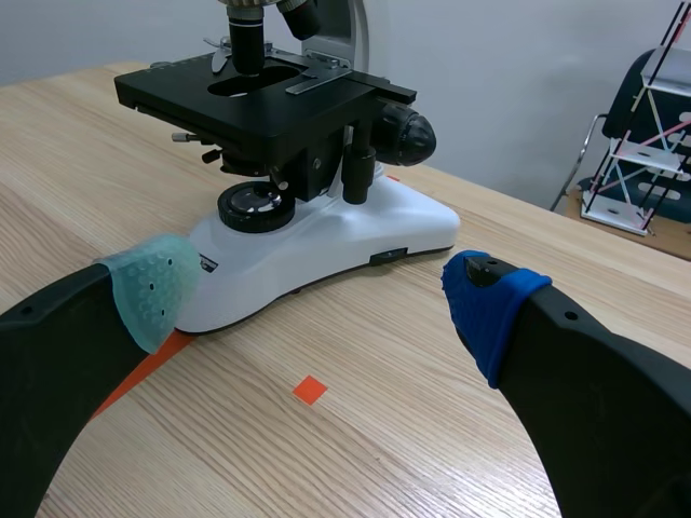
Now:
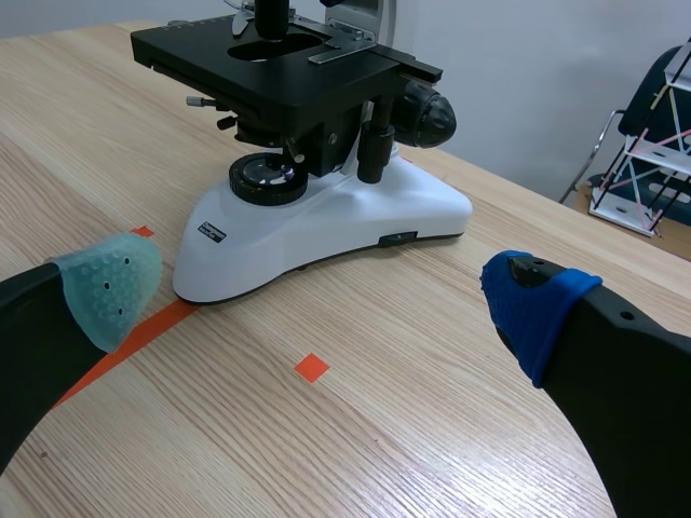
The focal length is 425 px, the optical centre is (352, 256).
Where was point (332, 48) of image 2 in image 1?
[308, 77]
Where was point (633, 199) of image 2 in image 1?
[623, 199]
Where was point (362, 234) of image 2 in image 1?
[352, 254]
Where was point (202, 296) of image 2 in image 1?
[198, 326]
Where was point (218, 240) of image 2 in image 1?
[210, 270]
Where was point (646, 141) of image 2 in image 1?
[630, 143]
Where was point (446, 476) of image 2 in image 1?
[450, 490]
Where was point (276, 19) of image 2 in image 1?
[253, 54]
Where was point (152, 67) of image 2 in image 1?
[136, 108]
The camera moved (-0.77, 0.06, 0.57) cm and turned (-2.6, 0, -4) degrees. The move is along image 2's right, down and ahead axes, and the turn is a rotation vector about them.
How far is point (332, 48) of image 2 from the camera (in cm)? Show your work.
In image 1: (308, 77)
Lens distortion: small
Corrected for the turn = (308, 77) rotated by (2.6, 0, 4) degrees = (321, 51)
Disparity in x = 321 - 332 = -11 px
Pixels from centre = 321 - 352 = -31 px
Depth = (focal length × move right - pixels from centre × move ahead) / disparity = (425 × (-0.77) - (-31) × 0.57) / (-11) = (-327.25 - (-17.67)) / (-11) = -309.58 / (-11) = 28.1 cm
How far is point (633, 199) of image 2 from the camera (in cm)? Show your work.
In image 1: (623, 199)
Lens distortion: small
Corrected for the turn = (623, 199) rotated by (2.6, 0, 4) degrees = (629, 198)
Disparity in x = 629 - 633 = -4 px, too small to triangulate
Estimated depth ≈ 115.2 cm
